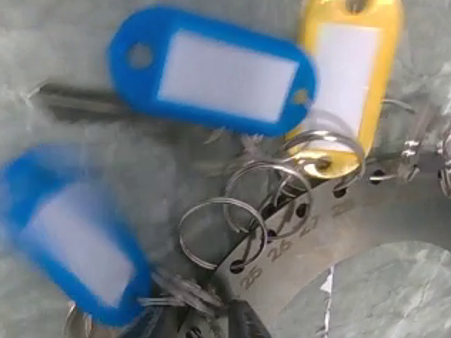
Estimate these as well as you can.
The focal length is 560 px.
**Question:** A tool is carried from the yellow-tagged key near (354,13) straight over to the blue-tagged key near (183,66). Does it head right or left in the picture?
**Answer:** left

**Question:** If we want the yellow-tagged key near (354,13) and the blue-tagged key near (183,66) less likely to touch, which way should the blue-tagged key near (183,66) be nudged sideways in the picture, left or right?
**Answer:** left

